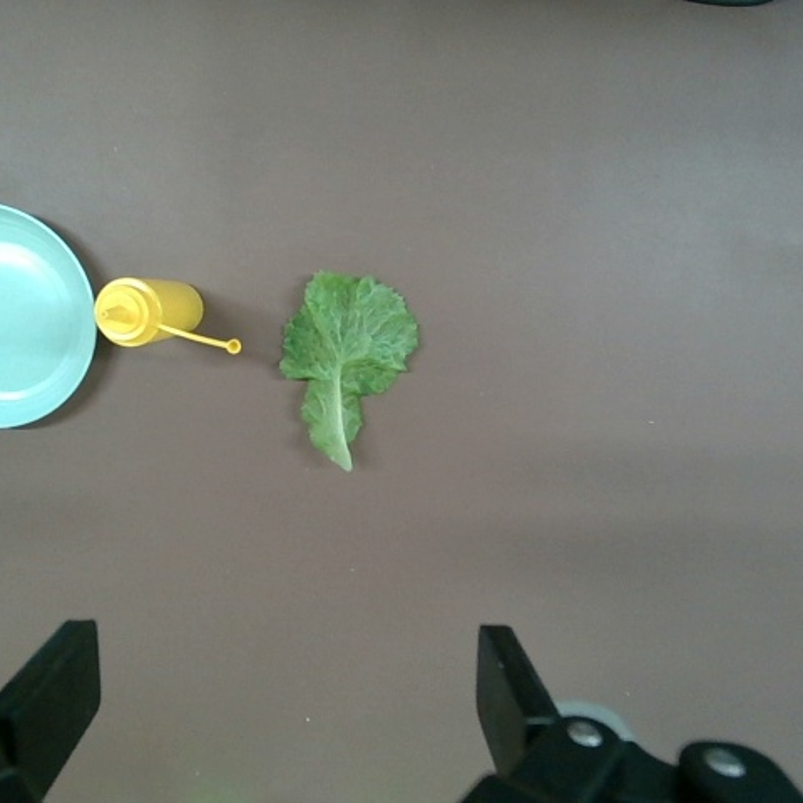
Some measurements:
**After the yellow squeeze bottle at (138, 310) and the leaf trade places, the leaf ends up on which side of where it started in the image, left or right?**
left

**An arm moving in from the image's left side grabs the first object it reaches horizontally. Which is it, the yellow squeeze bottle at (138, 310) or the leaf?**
the yellow squeeze bottle

